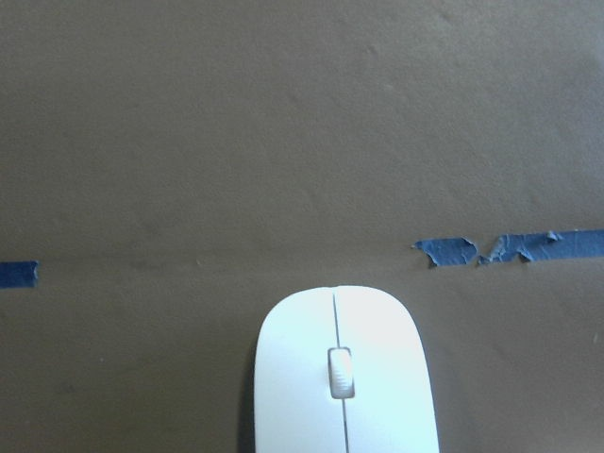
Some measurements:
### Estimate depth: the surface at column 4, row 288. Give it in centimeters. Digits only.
16.7

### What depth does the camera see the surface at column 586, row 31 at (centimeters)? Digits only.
16.8

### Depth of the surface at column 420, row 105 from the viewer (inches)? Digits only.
6.6

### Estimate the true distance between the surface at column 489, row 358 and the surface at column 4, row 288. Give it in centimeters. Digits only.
18.3

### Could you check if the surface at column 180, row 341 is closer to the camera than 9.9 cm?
No.

